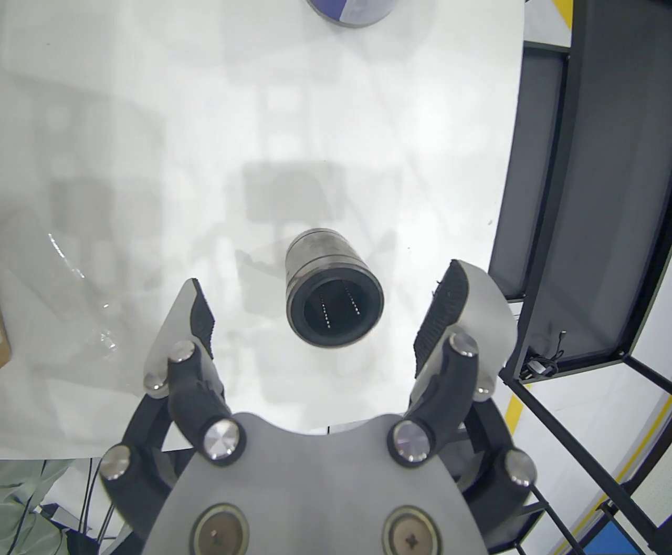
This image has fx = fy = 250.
**Question:** State how much farther from the camera point (506, 267) is than point (336, 526).
Options: 56.1 inches | 14.1 inches | 28.1 inches
**Answer:** 28.1 inches

**Question:** depth check: point (288, 42) vs point (571, 327), which is farther
Options: point (288, 42) | point (571, 327)
**Answer:** point (571, 327)

**Question:** How far does point (537, 328) sit from point (571, 327)?
Options: 7.9 inches | 3.7 inches
**Answer:** 3.7 inches

